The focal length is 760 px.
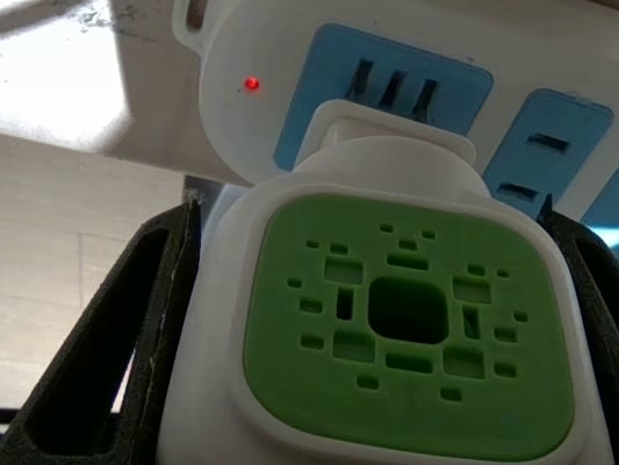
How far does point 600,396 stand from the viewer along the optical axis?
0.086m

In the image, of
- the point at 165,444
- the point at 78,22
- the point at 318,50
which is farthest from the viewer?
the point at 78,22

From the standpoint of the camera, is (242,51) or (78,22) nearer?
(242,51)

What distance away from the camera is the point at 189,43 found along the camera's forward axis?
0.161m

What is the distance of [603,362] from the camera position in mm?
88

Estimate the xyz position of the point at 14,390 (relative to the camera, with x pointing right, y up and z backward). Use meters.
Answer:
(-0.702, -0.378, -1.767)

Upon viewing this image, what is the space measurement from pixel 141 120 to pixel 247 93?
5.5 cm

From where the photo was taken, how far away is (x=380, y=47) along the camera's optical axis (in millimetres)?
134

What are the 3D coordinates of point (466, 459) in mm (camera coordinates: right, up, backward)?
(15, -22, -72)

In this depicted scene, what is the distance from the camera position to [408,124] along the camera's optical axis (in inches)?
5.14

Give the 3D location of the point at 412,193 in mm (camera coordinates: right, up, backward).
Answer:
(14, 5, -101)

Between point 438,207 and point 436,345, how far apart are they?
20 mm

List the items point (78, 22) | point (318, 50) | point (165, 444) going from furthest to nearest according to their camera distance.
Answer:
point (78, 22)
point (318, 50)
point (165, 444)

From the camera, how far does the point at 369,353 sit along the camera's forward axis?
0.079m

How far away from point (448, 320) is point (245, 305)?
22mm

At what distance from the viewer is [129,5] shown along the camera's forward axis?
0.533 ft

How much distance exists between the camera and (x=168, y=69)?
0.576 feet

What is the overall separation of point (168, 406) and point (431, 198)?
0.146ft

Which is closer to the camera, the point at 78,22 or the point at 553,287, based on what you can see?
the point at 553,287

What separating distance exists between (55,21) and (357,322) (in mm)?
120

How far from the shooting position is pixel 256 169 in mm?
154

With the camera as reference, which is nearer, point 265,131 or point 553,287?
point 553,287
